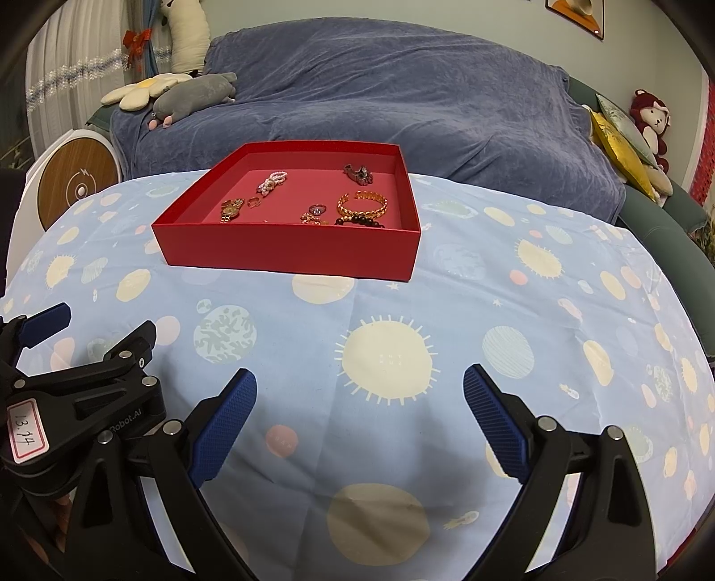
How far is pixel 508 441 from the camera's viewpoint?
0.220 feet

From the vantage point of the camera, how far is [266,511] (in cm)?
10.3

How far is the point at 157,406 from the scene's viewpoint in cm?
8.5

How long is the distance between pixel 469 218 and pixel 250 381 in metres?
0.305

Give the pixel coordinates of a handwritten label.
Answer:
(24, 429)

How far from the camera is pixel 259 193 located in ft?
1.102

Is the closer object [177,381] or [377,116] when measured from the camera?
[177,381]

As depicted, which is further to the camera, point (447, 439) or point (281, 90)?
point (281, 90)

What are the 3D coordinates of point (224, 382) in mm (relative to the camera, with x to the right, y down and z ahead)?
(-86, 60, 157)

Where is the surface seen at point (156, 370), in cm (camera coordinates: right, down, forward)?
(-14.5, 5.8, 15.4)

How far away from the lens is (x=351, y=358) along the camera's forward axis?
17.8 cm

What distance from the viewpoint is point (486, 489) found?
11.4 centimetres

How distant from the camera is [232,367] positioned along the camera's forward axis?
0.165 meters

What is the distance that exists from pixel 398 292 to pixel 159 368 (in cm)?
19.6

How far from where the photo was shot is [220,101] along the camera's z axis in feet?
3.152

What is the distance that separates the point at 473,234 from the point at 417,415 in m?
0.218

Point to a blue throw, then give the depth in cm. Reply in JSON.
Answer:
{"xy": [380, 90], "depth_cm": 93.6}

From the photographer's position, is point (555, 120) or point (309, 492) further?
point (555, 120)

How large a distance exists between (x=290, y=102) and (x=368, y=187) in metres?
0.918
